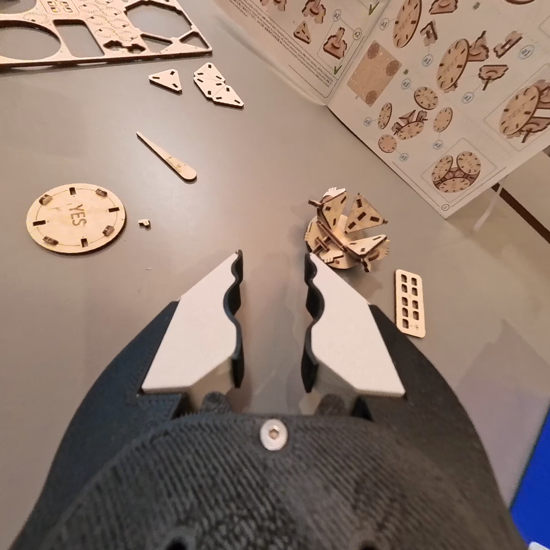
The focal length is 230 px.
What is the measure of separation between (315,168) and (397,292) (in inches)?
5.37

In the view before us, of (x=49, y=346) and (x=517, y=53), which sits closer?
(x=49, y=346)

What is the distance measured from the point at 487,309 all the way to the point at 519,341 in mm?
37

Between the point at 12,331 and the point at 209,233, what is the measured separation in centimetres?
12.0

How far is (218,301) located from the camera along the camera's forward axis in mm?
93

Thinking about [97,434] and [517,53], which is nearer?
[97,434]

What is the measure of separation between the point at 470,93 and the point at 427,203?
0.092 m

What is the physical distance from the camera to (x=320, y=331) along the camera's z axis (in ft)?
0.262

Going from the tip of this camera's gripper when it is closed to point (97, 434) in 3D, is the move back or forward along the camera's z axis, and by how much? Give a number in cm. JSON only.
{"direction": "back", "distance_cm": 10.0}

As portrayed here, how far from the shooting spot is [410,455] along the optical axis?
4.7cm

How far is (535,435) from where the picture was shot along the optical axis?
17.4 centimetres

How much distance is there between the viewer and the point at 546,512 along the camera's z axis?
0.447 ft

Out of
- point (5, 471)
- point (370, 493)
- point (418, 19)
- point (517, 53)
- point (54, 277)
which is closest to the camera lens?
point (370, 493)

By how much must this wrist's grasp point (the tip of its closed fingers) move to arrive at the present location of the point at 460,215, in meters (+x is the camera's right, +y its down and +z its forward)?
(0.200, -0.050, 0.096)

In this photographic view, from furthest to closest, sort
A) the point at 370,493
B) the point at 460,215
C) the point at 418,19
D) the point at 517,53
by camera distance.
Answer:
1. the point at 460,215
2. the point at 418,19
3. the point at 517,53
4. the point at 370,493

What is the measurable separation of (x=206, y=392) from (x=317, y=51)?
0.323 m

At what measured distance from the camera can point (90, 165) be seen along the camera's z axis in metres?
0.168

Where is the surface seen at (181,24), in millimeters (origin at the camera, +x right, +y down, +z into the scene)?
(-103, -274, 253)

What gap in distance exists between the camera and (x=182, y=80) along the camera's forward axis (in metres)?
0.223

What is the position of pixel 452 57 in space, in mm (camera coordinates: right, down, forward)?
(148, -182, 192)

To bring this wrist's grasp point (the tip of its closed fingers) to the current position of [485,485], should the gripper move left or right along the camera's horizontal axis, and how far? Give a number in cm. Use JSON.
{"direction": "right", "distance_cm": 4.2}

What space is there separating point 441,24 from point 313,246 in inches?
8.37

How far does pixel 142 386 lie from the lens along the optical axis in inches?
2.47

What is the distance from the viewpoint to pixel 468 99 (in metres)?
0.198

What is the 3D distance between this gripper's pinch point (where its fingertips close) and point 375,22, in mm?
239

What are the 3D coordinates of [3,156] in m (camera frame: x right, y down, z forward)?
(-0.183, -0.080, 0.155)

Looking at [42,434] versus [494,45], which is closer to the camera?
[42,434]
